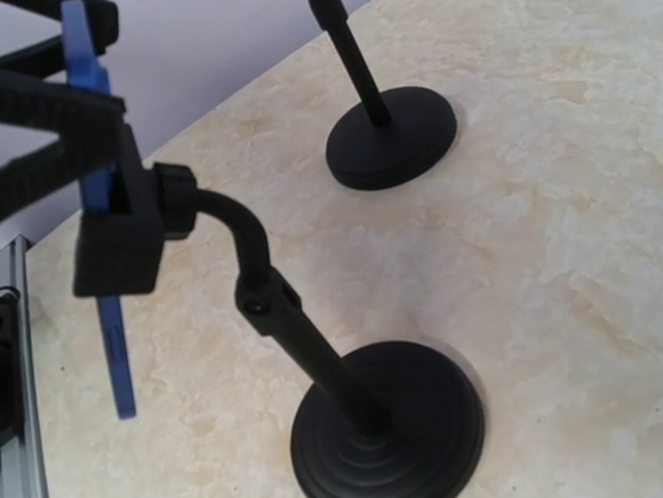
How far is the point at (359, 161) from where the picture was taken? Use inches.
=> 19.0 inches
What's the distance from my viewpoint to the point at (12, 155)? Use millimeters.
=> 659 millimeters
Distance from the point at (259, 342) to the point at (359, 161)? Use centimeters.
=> 16.6 centimeters
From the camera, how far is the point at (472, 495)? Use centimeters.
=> 29.3 centimeters
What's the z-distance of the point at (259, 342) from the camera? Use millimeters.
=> 423 millimeters
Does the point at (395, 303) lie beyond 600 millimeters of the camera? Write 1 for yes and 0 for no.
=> 0
